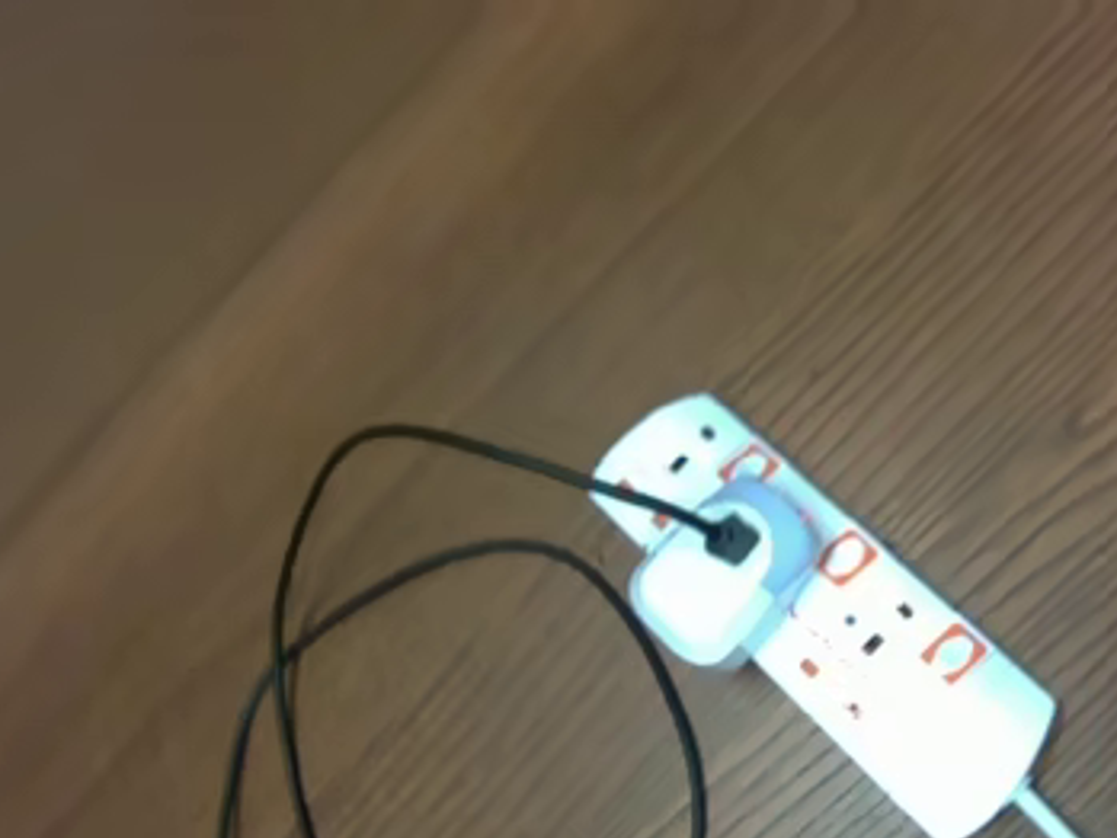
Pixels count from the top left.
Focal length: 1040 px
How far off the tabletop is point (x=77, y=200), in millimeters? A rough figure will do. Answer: Approx. 91 mm
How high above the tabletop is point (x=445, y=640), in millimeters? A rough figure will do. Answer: Approx. 0 mm
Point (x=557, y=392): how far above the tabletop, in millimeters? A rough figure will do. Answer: Approx. 0 mm
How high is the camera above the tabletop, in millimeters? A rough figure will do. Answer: Approx. 407 mm
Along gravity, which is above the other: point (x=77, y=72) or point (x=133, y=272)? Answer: Point (x=77, y=72)
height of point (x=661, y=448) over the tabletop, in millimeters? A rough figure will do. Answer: Approx. 25 mm
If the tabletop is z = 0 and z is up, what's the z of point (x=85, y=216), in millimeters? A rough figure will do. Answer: Approx. 84 mm
